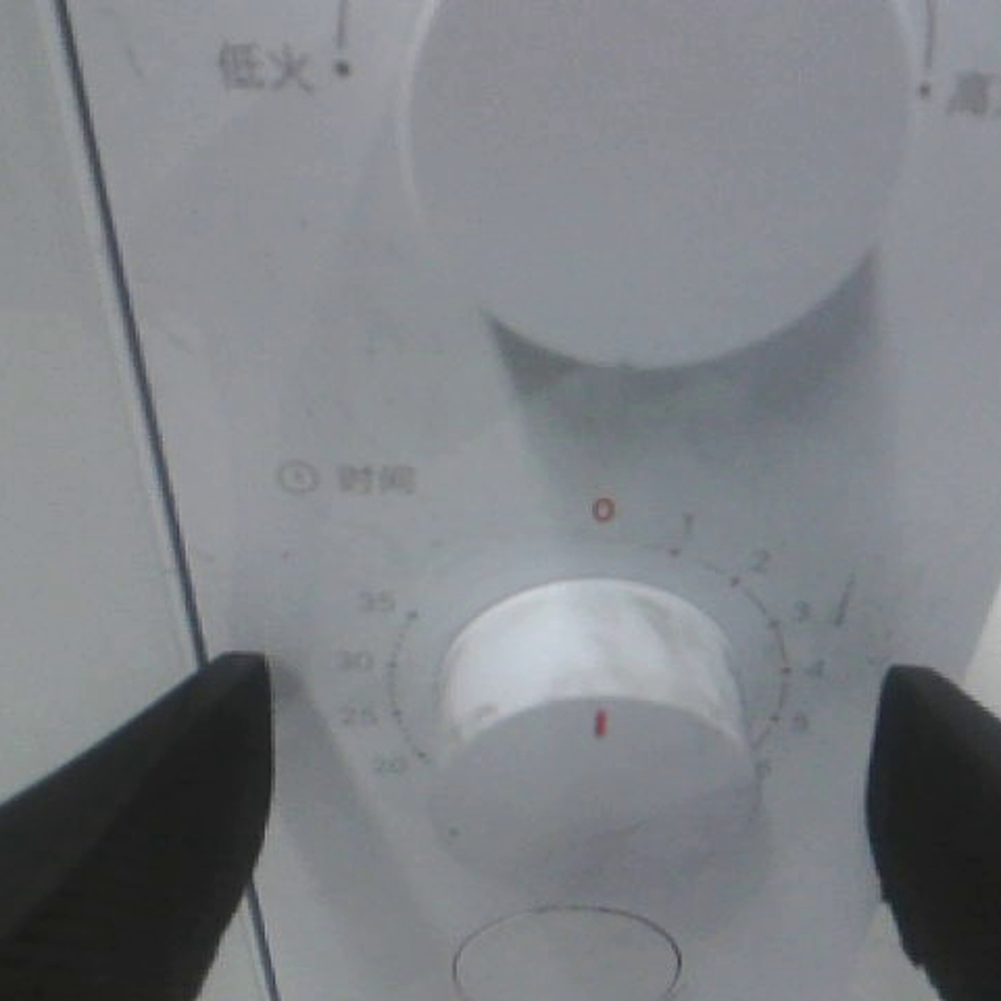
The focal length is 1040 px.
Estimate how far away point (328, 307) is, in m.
0.099
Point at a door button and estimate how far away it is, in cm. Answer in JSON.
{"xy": [566, 966], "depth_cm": 16.1}
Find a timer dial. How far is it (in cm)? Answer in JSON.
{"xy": [582, 720], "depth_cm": 10.8}
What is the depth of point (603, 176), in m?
0.076
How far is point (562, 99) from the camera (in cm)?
7.3
